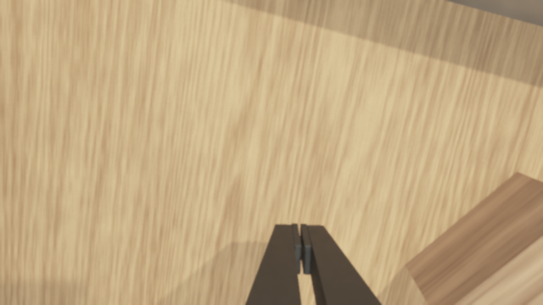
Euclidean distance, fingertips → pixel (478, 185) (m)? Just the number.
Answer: 0.093
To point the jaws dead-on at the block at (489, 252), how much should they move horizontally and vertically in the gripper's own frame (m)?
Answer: right by 0.076; down by 0.007
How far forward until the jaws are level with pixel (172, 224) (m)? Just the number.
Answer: 0.042
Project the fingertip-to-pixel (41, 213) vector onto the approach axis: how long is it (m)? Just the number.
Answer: 0.046
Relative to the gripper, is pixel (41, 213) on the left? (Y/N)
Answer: Y.
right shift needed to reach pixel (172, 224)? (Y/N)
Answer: N.
